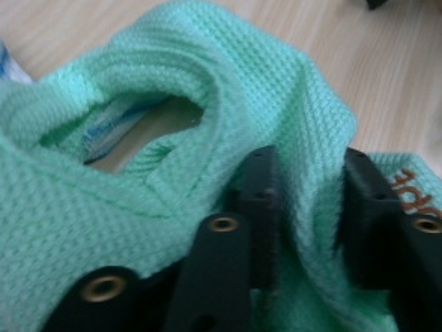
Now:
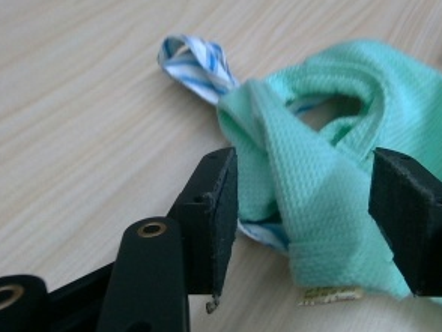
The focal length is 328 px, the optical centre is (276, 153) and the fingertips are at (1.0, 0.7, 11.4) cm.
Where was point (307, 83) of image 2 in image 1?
[113, 78]
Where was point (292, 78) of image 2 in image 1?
[94, 70]
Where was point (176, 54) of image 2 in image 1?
out of view
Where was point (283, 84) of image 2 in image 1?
[83, 80]
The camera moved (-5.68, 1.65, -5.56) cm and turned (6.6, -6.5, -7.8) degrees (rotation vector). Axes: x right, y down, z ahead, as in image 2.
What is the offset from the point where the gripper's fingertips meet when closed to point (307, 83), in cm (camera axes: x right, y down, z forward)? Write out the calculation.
Match in image 1: (113, 78)
Lens distortion: small
Without the rotation = (113, 78) rotated by (-6.6, 6.5, 7.8) degrees = (168, 102)
Disparity in x = 168 - 307 = -139 px
Pixels from centre = 168 - 276 = -108 px
Depth = (focal length * move right - pixels from centre * move ahead) / disparity = (328 * (-5.68) - (-108) * (-5.56)) / (-139) = (-1863.04 - 600.48) / (-139) = -2463.52 / (-139) = 17.7 cm
Right of the camera = (x - centre x) * depth / focal length = (307 - 276) * 17.7 / 328 = 1.7 cm
Down from the camera = (y - centre y) * depth / focal length = (83 - 153) * 17.7 / 328 = -3.8 cm
From the fingertips = (right, down, depth) - fingertips = (1.7, -3.8, 17.7) - (1.0, 0.7, 11.4) = (0.7, -4.5, 6.3) cm
Between the fingers? no
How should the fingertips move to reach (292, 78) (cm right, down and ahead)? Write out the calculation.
Match in image 1: (94, 70)
Lens distortion: small
Without the rotation = (94, 70) rotated by (-6.6, 6.5, 7.8) degrees = (153, 93)
Disparity in x = 153 - 292 = -139 px
Pixels from centre = 153 - 276 = -123 px
Depth = (focal length * move right - pixels from centre * move ahead) / disparity = (328 * (-5.68) - (-123) * (-5.56)) / (-139) = (-1863.04 - 683.88) / (-139) = -2546.92 / (-139) = 18.3 cm
Right of the camera = (x - centre x) * depth / focal length = (292 - 276) * 18.3 / 328 = 0.9 cm
Down from the camera = (y - centre y) * depth / focal length = (78 - 153) * 18.3 / 328 = -4.2 cm
From the fingertips = (right, down, depth) - fingertips = (0.9, -4.2, 18.3) - (1.0, 0.7, 11.4) = (-0.1, -4.9, 6.9) cm
Between the fingers? no
